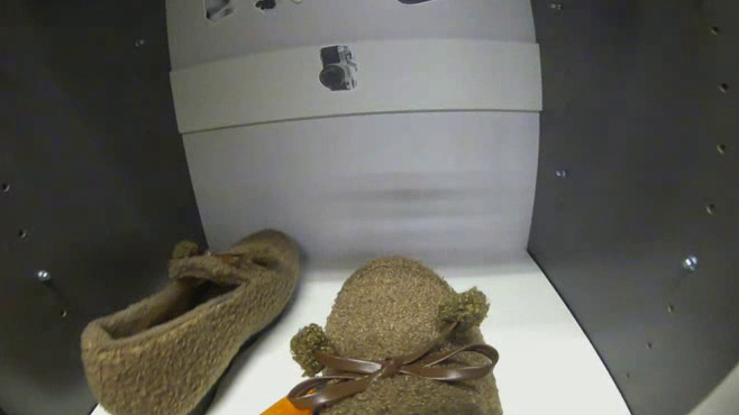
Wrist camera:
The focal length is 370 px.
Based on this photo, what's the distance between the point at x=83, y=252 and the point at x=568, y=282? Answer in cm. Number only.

36.3

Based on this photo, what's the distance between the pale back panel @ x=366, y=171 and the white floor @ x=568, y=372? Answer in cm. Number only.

25.3

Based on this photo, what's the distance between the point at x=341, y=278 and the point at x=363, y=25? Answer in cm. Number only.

26.7

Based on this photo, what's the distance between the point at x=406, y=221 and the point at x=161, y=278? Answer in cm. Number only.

23.5

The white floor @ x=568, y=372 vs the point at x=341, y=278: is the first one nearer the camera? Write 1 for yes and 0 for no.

1

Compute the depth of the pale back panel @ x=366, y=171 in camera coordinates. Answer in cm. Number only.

33.5

